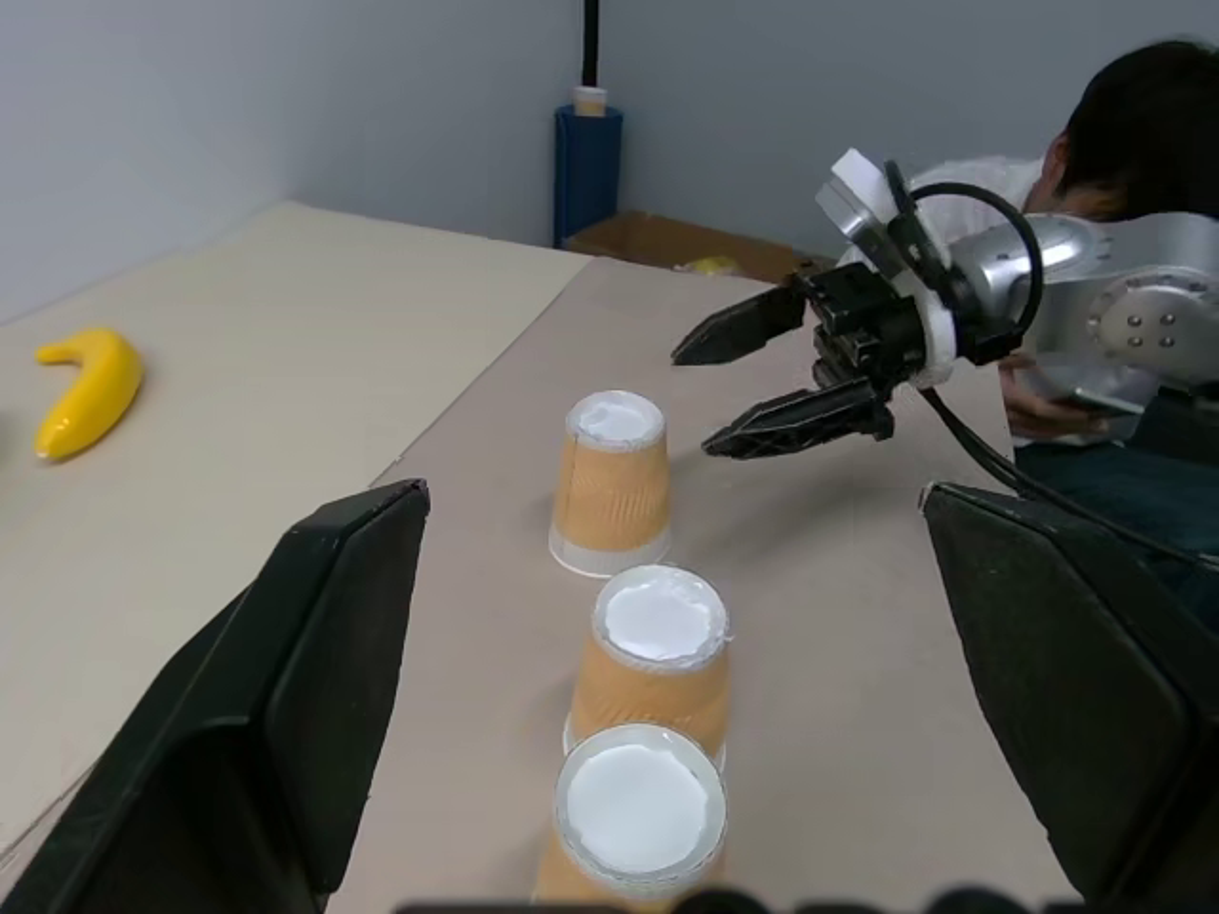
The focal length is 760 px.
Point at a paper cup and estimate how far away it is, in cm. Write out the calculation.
Location: (612, 496)
Endpoints: (559, 483), (667, 483)
Size in pixels = 667 - 559 = 108 px
Physical size ~ 5.7 cm
Distance from the camera = focal length * physical size / size in pixels = 760 * 5.7 / 108 = 40.1 cm
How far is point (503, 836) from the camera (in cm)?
29.3
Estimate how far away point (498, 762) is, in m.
0.317
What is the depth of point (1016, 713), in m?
0.082
